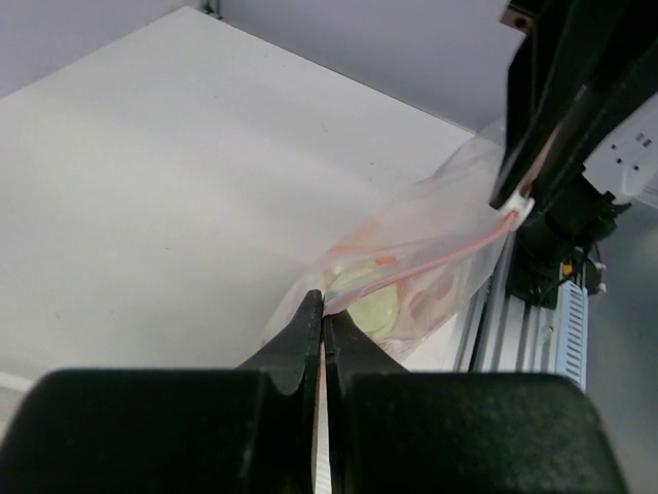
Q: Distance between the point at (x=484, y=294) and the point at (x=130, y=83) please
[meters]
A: 0.636 meters.
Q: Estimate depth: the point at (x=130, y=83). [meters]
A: 0.642 meters.
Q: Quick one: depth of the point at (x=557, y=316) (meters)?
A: 0.539 meters.
